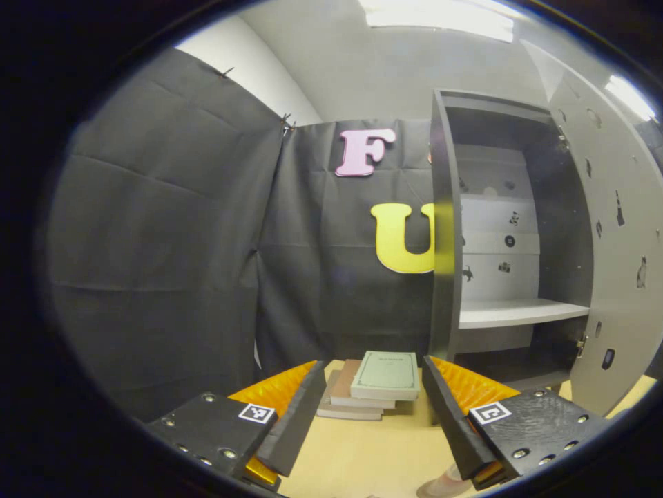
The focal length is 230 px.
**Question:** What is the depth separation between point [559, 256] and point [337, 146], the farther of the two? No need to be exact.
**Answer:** Approximately 71 cm.

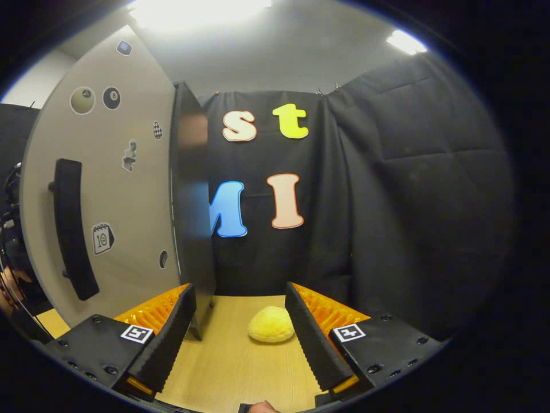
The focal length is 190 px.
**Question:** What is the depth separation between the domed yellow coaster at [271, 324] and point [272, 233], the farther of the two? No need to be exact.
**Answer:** Approximately 47 cm.

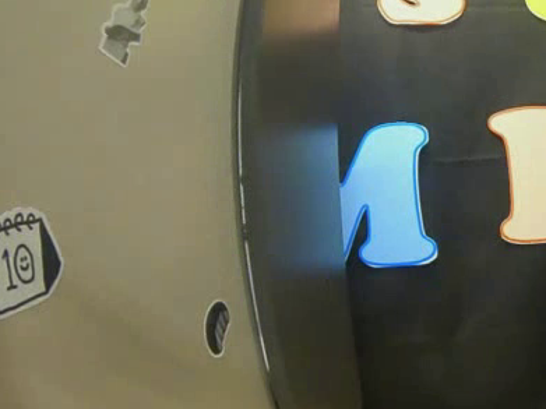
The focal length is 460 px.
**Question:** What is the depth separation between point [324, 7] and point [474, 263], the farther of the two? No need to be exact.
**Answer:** Approximately 17 cm.

